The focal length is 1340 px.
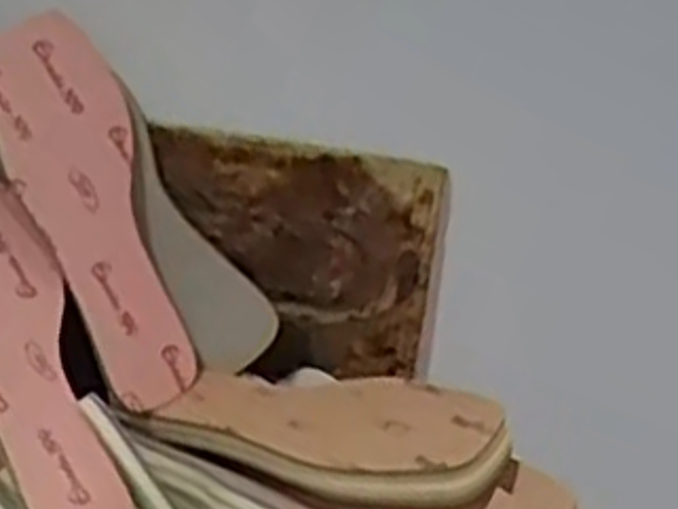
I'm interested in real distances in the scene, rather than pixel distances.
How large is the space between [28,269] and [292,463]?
18.2 centimetres

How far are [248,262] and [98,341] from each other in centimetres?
11.0

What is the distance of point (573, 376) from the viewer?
77.9cm

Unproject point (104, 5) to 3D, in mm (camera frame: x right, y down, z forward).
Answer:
(-128, -136, 738)

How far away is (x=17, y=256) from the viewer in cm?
74.4

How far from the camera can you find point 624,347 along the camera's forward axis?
730 mm

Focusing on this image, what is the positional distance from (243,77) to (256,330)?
0.16 m

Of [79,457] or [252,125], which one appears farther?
[252,125]

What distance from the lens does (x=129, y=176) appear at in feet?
2.52

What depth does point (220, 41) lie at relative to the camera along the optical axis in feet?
2.31

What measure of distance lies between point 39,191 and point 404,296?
0.23 m

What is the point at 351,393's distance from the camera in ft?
2.45

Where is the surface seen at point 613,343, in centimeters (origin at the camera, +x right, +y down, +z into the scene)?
(14.9, 4.8, 73.0)

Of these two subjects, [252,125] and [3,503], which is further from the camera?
[252,125]

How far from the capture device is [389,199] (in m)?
0.78

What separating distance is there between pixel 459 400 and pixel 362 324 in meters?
0.12

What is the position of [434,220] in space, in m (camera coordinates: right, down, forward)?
(0.055, -0.019, 0.774)

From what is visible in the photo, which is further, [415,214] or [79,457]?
[415,214]

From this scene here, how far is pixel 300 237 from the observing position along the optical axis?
0.81 metres

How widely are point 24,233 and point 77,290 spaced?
1.69 inches

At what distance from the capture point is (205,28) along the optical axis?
70.4 centimetres
